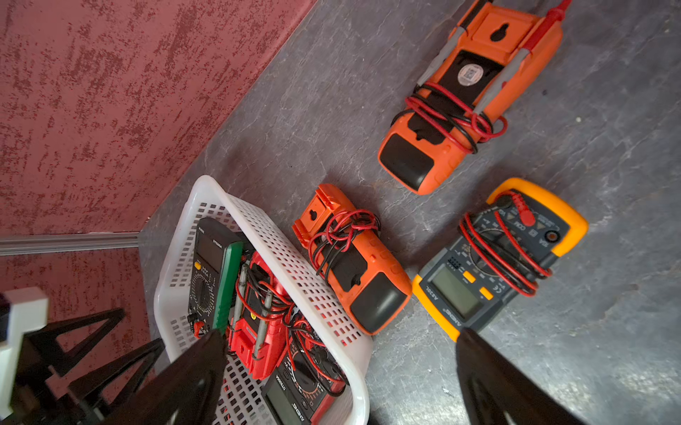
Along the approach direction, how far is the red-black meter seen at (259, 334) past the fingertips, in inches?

6.0 inches ahead.

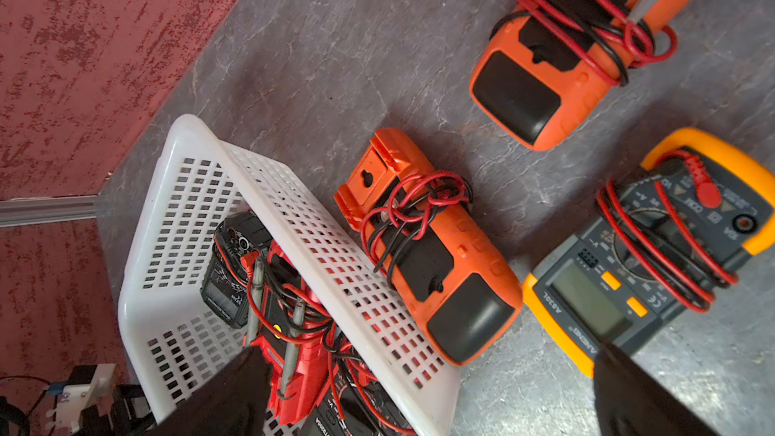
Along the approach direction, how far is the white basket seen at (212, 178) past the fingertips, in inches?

9.6 inches ahead.

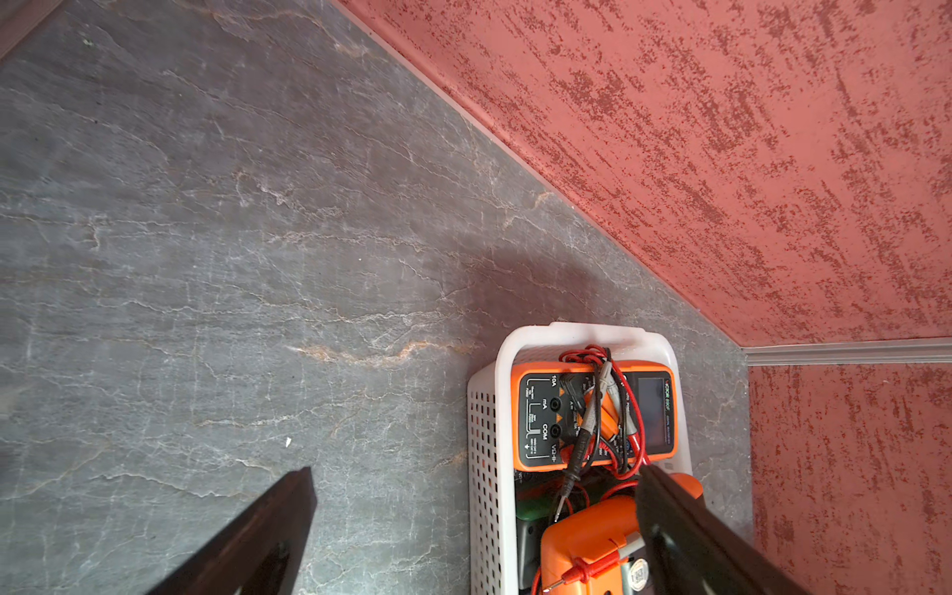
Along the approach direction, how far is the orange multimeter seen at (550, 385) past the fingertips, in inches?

5.6 inches ahead.

